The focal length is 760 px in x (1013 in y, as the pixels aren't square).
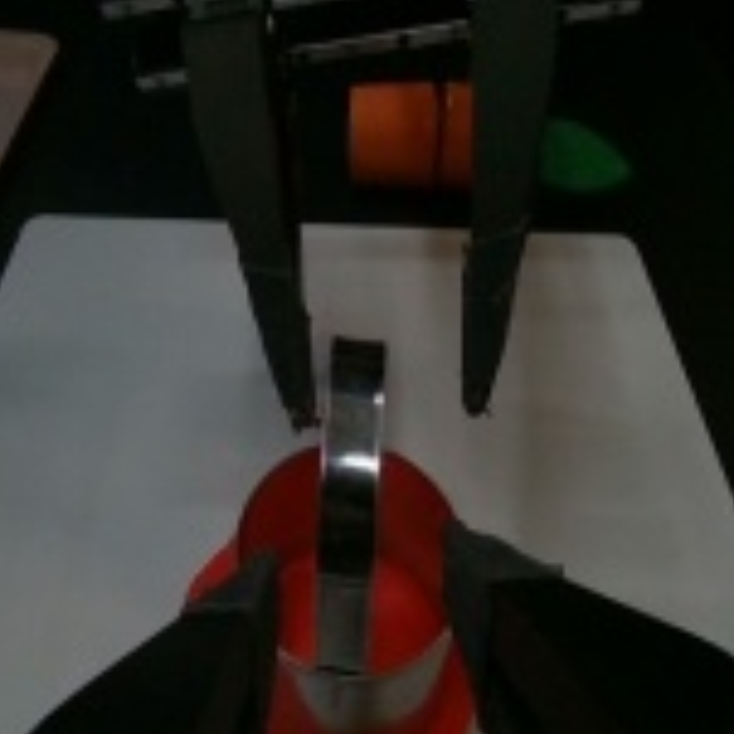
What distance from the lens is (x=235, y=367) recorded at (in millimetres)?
277

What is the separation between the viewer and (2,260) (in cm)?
31.2

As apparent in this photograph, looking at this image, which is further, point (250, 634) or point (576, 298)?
point (576, 298)

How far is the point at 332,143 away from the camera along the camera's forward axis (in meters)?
0.383

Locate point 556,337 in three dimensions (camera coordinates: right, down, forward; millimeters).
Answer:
(73, -8, 297)

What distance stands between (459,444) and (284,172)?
10.1 centimetres

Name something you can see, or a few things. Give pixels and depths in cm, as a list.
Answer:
- single white cutting board (70, 454): 24.7 cm

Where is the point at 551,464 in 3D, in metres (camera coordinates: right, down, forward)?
(0.061, 0.024, 0.254)

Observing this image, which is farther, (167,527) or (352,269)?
(352,269)

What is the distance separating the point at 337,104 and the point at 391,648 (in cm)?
26.9

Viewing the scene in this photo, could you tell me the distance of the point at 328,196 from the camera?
0.352m

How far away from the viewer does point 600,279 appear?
1.054 ft

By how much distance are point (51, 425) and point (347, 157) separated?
179mm

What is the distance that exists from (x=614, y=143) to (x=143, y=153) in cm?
23.6

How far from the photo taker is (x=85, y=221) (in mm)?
331

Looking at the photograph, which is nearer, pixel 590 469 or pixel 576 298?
pixel 590 469

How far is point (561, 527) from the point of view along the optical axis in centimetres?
23.7

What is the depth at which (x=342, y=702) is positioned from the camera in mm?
167
